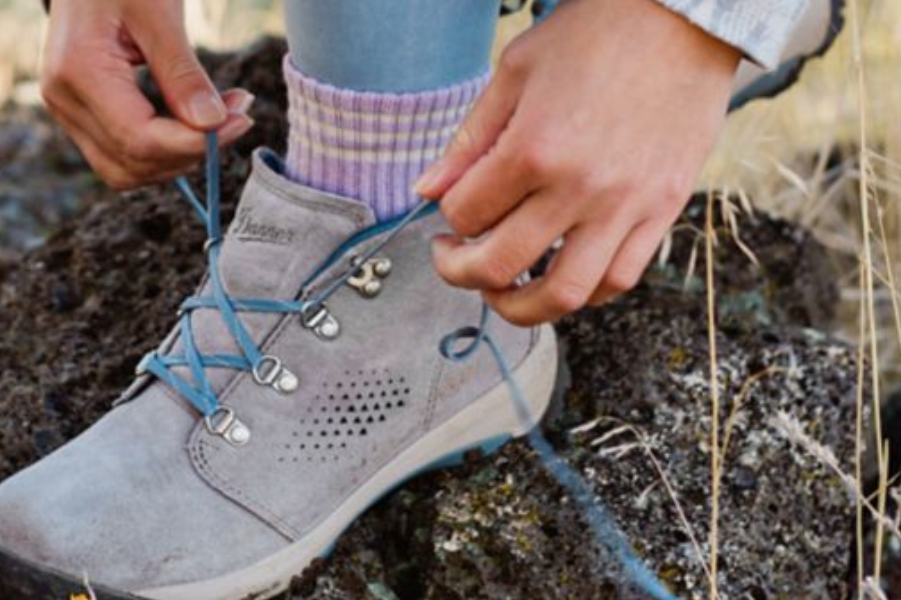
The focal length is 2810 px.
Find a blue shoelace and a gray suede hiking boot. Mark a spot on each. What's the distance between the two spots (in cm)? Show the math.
Blue shoelace: pixel (326, 324), depth ≈ 122.6 cm
Gray suede hiking boot: pixel (265, 416), depth ≈ 122.3 cm
Offset in the image plane ≈ 4.8 cm
Depth offset = 122.6 − 122.3 = 0.3 cm
Distance = √(offset in the image plane² + depth offset²) = √(4.8² + 0.3²) = 4.8 cm
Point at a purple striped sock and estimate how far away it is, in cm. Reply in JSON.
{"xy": [369, 136], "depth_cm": 119.3}
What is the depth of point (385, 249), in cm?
122.1
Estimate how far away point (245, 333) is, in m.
1.232
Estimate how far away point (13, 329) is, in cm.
142.3
